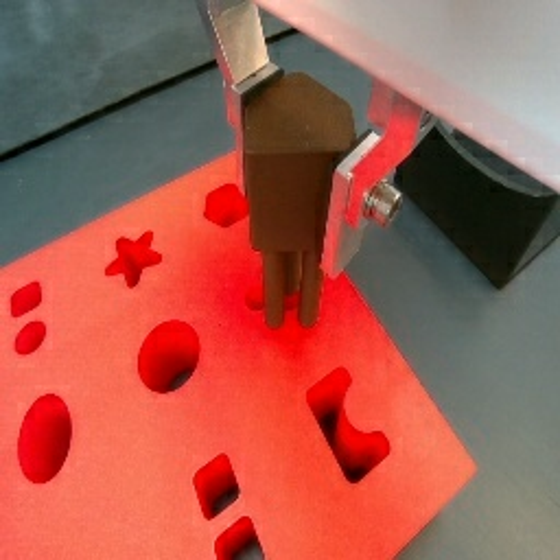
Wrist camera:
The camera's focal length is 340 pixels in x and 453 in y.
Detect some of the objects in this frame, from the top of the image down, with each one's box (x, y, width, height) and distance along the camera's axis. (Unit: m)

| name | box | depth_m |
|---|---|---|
| black curved block | [396, 125, 164, 164] | 0.246 |
| red board with holes | [0, 158, 475, 402] | 0.181 |

